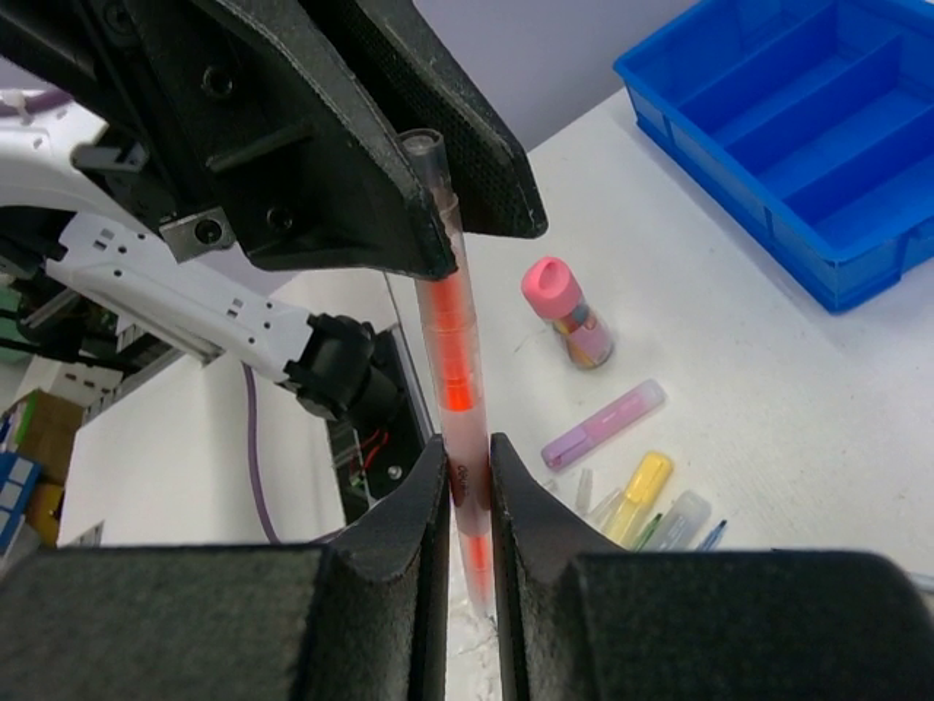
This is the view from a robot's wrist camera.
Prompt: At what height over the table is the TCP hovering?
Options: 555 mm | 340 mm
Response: 340 mm

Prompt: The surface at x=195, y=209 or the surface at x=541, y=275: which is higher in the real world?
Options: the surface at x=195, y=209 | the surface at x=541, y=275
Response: the surface at x=195, y=209

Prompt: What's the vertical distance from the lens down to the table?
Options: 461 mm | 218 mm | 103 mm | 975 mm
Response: 461 mm

